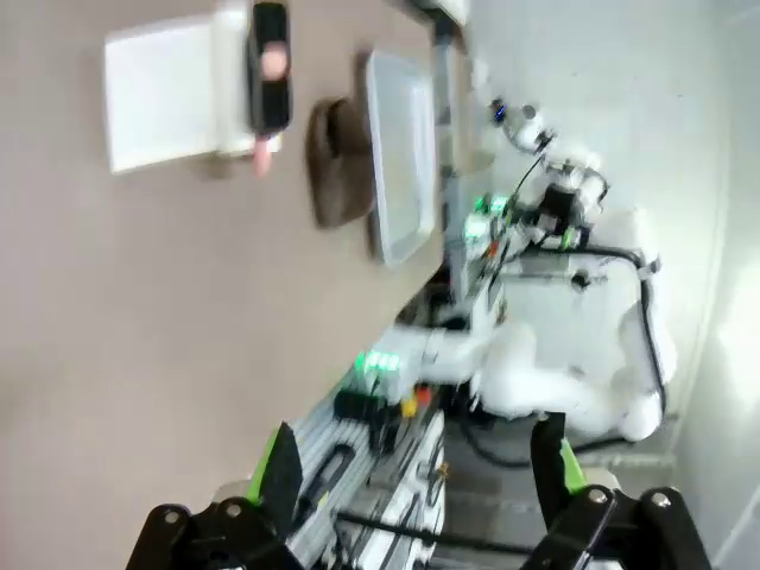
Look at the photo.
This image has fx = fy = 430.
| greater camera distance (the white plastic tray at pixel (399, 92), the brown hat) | white plastic tray |
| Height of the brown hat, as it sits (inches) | 1.2 |
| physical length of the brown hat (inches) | 6.6 |
